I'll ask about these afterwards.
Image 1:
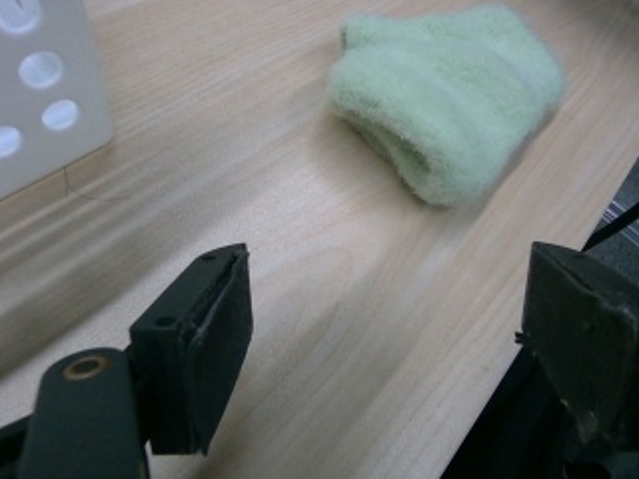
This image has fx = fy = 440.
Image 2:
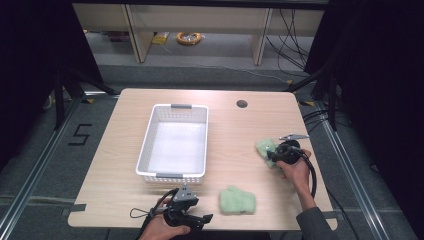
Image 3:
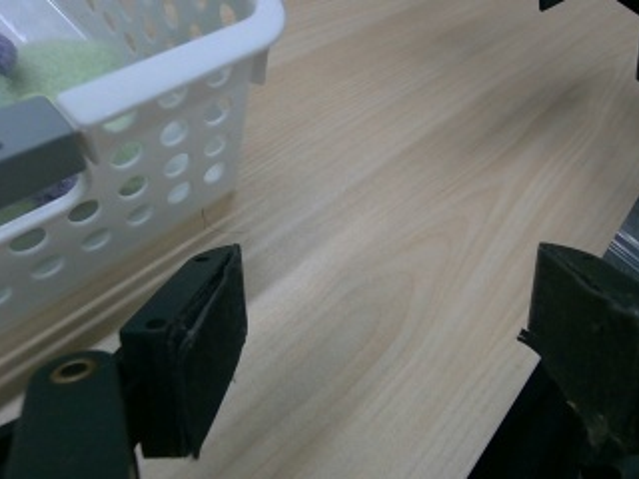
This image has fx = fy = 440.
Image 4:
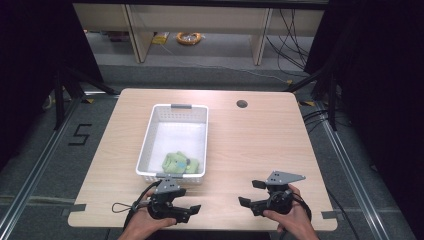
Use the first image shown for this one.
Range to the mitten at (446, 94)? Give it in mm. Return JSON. {"estimate_mm": 145}
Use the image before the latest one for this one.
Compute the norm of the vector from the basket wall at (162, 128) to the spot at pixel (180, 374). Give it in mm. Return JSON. {"estimate_mm": 78}
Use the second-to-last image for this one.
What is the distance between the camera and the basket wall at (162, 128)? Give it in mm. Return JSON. {"estimate_mm": 122}
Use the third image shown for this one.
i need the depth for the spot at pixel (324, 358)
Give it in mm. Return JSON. {"estimate_mm": 156}
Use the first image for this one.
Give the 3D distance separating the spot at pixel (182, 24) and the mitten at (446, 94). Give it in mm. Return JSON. {"estimate_mm": 106}
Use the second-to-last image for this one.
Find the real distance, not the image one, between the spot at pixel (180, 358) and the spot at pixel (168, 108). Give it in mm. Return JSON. {"estimate_mm": 72}
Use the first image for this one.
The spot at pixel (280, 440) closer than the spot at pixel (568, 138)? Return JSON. {"estimate": true}
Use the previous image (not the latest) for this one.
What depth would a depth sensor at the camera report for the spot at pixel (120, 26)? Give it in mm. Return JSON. {"estimate_mm": 186}
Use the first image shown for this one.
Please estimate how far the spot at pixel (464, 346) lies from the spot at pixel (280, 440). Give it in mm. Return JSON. {"estimate_mm": 62}
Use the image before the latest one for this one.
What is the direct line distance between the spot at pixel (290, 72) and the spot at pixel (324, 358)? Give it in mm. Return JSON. {"estimate_mm": 153}
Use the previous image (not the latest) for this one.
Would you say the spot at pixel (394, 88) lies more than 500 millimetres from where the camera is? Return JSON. {"estimate": false}
